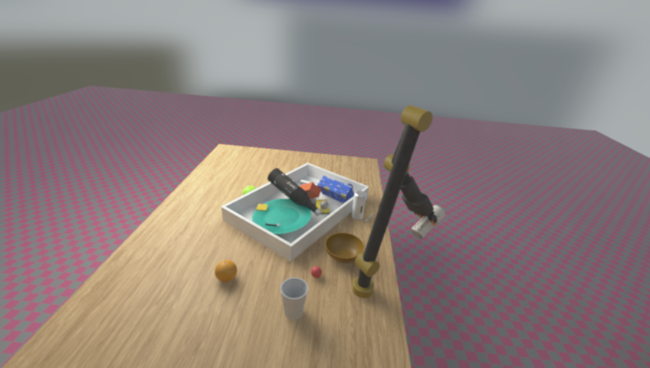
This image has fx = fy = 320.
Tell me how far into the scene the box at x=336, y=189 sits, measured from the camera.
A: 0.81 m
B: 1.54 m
B
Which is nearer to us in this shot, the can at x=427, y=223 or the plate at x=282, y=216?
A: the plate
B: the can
B
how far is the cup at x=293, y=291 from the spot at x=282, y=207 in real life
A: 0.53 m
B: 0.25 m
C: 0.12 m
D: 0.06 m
A
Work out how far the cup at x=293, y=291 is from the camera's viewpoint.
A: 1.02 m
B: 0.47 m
A
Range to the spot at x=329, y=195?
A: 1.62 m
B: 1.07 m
A
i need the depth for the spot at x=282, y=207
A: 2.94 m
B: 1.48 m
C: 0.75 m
B
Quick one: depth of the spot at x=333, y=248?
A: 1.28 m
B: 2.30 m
A
